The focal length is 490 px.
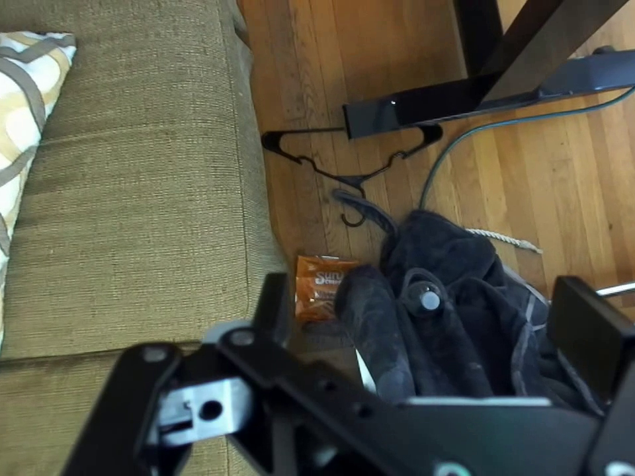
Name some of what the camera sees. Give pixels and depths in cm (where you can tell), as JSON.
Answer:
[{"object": "cable", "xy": [516, 120]}, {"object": "black stand leg", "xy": [416, 103], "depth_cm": 97.6}, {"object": "couch", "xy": [151, 166], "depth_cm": 64.8}, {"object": "dark grey garment", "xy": [450, 330], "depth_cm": 68.8}, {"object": "orange packet", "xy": [319, 287], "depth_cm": 107.0}]

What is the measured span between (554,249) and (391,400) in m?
0.753

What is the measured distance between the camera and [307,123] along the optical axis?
1110mm

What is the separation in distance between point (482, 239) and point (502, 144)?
0.771ft

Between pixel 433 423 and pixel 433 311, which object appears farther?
pixel 433 311

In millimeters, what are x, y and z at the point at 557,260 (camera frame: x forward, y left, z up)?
(1058, -527, -50)

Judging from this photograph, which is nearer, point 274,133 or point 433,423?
point 433,423

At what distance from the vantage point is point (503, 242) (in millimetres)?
1069

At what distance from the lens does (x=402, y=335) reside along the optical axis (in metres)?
0.620

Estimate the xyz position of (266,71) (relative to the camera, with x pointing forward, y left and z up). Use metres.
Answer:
(1.123, 0.118, 0.385)

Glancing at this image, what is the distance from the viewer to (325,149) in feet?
3.626

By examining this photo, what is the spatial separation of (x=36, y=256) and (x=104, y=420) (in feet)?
2.136

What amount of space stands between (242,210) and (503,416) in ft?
1.934

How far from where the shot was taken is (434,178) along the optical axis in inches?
42.89

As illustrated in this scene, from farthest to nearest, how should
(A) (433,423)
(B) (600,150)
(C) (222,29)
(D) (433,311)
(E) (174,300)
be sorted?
(B) (600,150)
(D) (433,311)
(C) (222,29)
(E) (174,300)
(A) (433,423)

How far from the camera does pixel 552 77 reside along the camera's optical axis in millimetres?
951

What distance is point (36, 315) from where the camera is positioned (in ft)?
2.114

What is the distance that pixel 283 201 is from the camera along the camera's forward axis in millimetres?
1106
